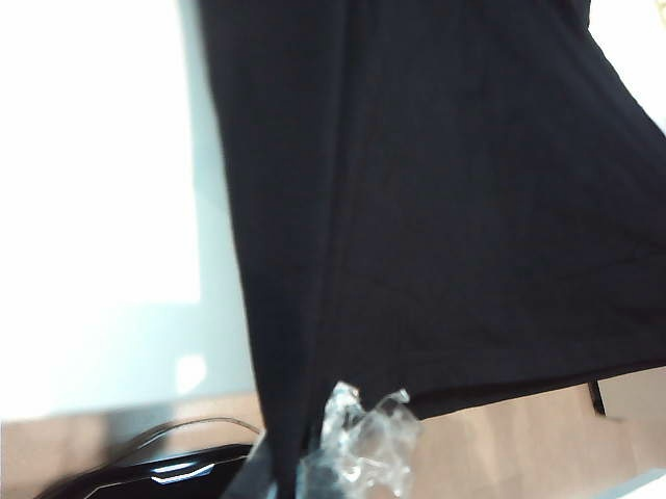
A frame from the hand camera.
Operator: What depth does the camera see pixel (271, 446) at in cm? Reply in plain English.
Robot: Estimated at 8.6 cm.
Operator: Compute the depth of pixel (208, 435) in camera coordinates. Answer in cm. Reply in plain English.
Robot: It's 24.7 cm away.
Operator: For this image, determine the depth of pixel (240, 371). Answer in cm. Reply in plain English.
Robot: Roughly 25.9 cm.
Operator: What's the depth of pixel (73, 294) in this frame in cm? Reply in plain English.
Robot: Depth: 22.0 cm.
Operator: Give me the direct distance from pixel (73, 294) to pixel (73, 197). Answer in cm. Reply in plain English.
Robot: Best guess: 4.7 cm.
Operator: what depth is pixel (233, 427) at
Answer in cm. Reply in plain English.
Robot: 25.4 cm.
